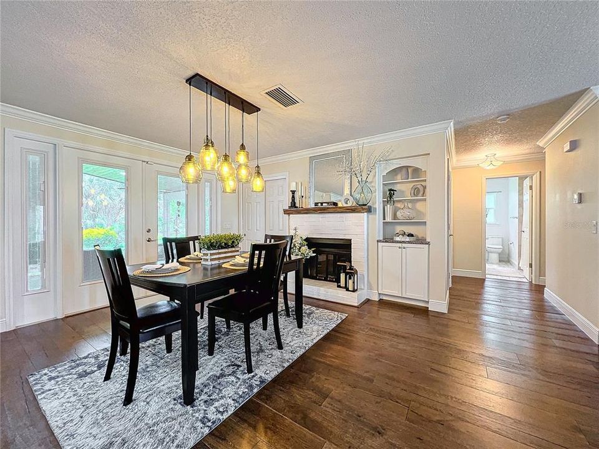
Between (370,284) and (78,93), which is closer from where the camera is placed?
(78,93)

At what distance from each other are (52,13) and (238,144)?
8.82ft

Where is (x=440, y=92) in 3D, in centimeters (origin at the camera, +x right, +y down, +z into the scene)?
(139, -130, 246)

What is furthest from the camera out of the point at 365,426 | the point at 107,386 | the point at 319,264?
the point at 319,264

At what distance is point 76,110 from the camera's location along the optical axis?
9.31 ft

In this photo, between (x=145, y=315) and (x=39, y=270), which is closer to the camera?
(x=145, y=315)

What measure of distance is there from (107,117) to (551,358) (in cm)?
527

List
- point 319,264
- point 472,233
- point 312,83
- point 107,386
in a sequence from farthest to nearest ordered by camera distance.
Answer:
point 472,233
point 319,264
point 312,83
point 107,386

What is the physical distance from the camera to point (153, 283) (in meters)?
1.78

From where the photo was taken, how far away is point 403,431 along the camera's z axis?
1438 millimetres

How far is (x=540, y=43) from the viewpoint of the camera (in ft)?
5.81

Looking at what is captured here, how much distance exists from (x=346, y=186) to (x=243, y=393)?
10.4 feet

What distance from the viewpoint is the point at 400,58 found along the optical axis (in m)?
1.95

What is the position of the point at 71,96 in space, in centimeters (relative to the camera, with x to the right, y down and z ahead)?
(-231, -130, 252)

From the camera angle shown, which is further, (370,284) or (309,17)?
(370,284)

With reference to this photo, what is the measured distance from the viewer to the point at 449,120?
10.3 feet

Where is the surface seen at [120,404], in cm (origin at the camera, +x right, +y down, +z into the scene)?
(-117, 118, 163)

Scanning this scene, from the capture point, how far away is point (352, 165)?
159 inches

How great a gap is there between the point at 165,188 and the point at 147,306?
109 inches

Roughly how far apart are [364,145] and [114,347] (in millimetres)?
3833

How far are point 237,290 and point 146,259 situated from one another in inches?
82.1

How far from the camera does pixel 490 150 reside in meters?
4.55

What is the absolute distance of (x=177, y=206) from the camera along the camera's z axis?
174 inches
